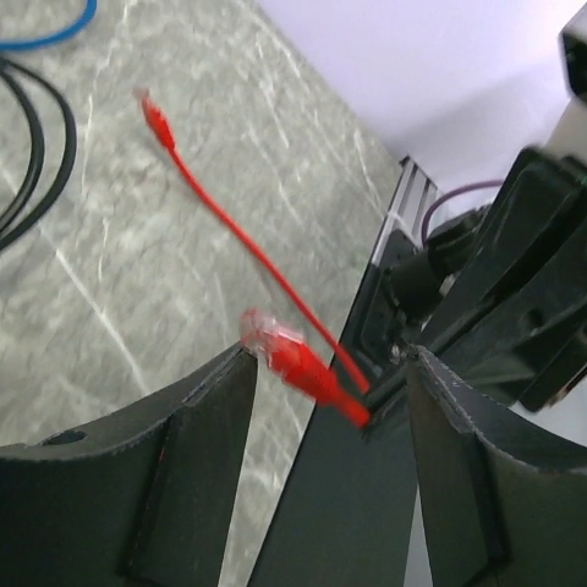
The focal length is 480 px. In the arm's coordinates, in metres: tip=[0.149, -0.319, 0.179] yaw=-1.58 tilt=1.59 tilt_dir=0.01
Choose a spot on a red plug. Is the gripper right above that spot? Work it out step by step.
Red plug: at (292, 360)
Spot straight below the gripper: (318, 360)
Offset right in the picture ≈ -0.010 m
Offset up in the picture ≈ -0.004 m
Picture right, in the arm's axes = (cos(yaw), sin(yaw)) = (cos(-1.58), sin(-1.58)) = (-0.009, -1.000)
Picture up, in the arm's axes = (-sin(yaw), cos(yaw)) = (1.000, -0.009)
Move = offset right × picture right + offset up × picture up = -0.010 × (-0.009, -1.000) + (-0.004) × (1.000, -0.009) = (-0.004, 0.010) m
Target = tip + move = (0.149, -0.319) + (-0.004, 0.010) = (0.145, -0.309) m
Length of the move = √((-0.004)² + 0.010²) = 0.011 m
Lined up (within 0.02 m)? 0.011 < 0.02, so yes
